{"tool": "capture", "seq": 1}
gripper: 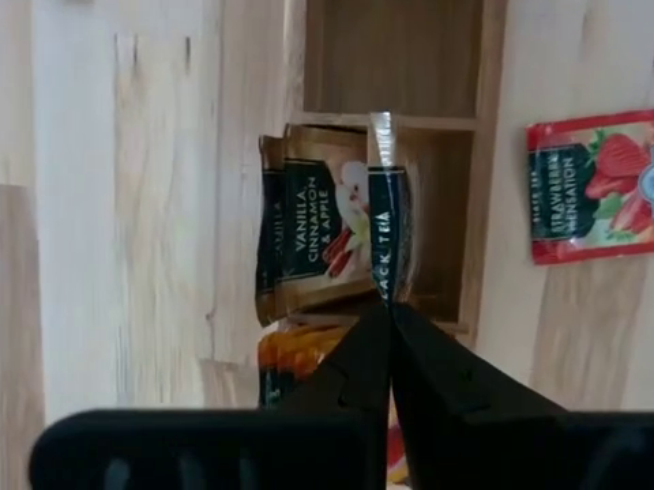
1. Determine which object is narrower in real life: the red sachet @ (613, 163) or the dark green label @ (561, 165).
dark green label
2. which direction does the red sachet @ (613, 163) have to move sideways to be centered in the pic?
left
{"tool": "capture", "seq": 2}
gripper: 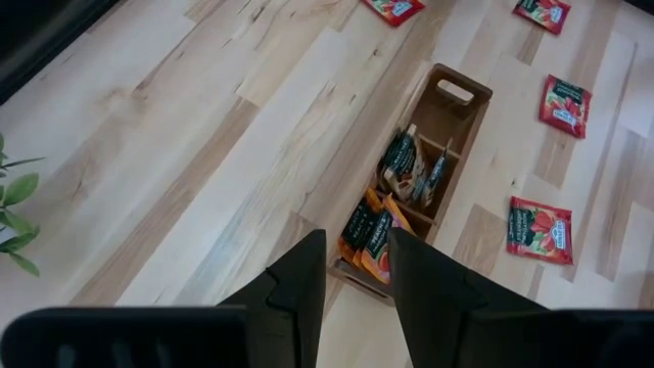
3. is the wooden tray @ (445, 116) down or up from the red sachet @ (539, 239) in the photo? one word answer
up
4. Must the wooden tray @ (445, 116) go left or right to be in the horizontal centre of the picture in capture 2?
left
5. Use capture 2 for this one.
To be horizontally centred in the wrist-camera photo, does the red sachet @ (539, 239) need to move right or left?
left
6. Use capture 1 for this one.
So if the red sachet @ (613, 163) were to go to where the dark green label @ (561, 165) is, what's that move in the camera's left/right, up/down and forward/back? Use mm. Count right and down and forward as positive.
(-22, 0, 3)
